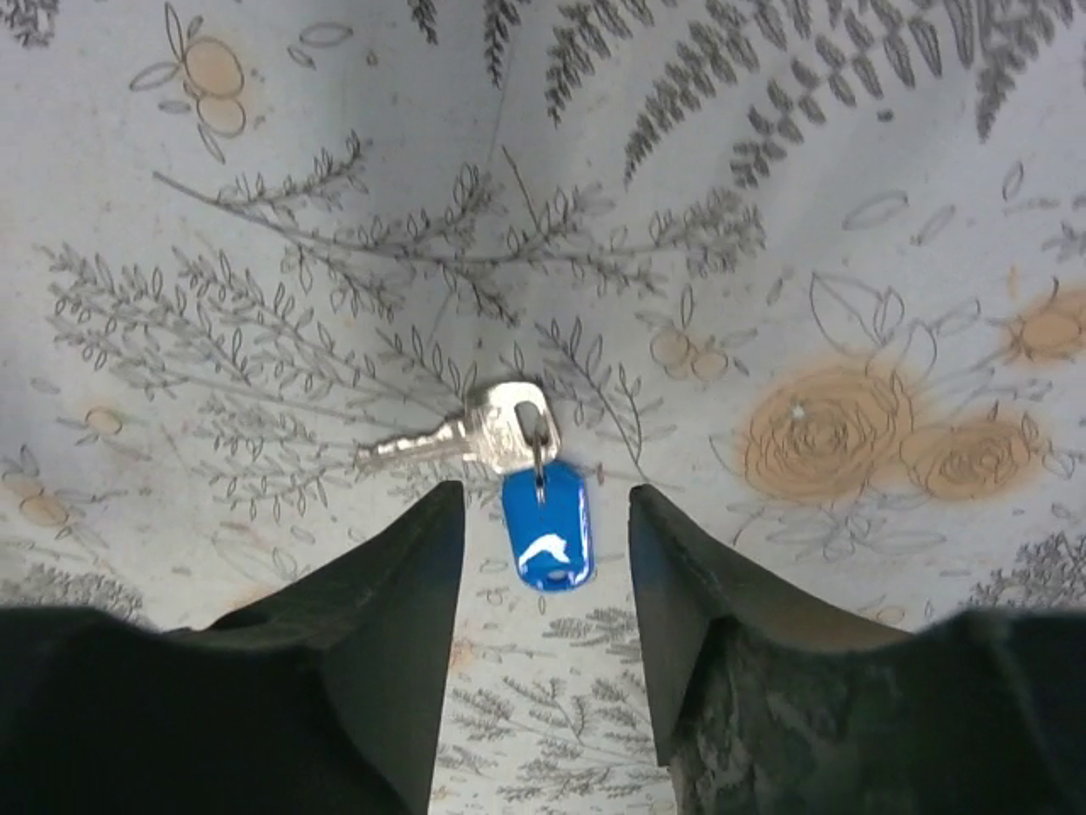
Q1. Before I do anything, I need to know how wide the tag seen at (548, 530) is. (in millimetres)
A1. Somewhere near 21 mm.

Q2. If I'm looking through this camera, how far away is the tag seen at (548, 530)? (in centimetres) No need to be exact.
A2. It's 17 cm away.

